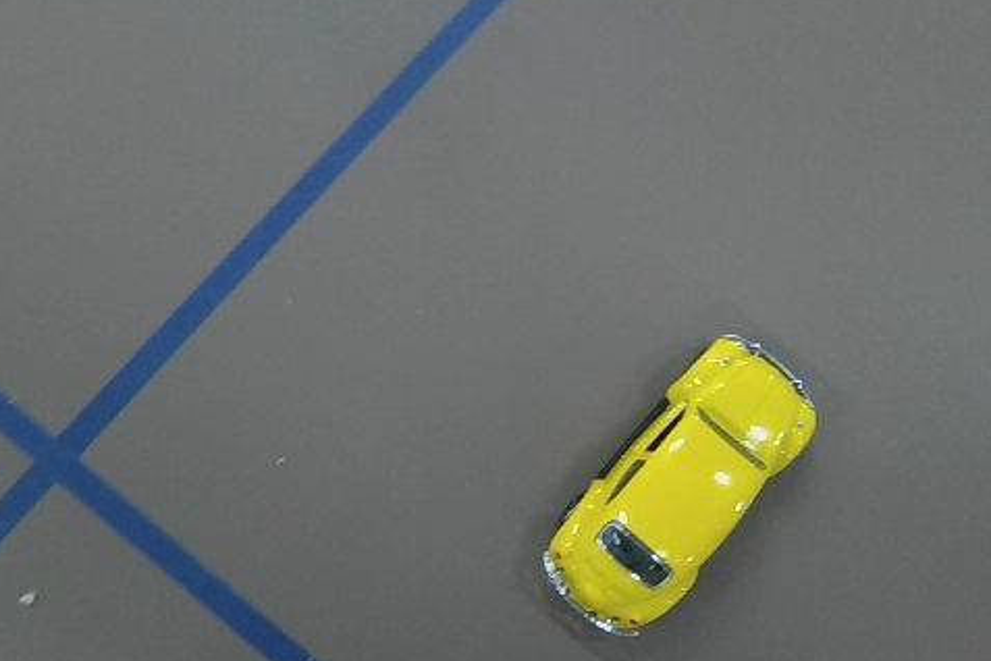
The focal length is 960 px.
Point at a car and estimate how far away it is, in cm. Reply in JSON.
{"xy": [732, 422], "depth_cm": 32.4}
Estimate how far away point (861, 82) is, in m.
0.381
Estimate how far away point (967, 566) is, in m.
0.355
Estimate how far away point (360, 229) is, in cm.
35.0
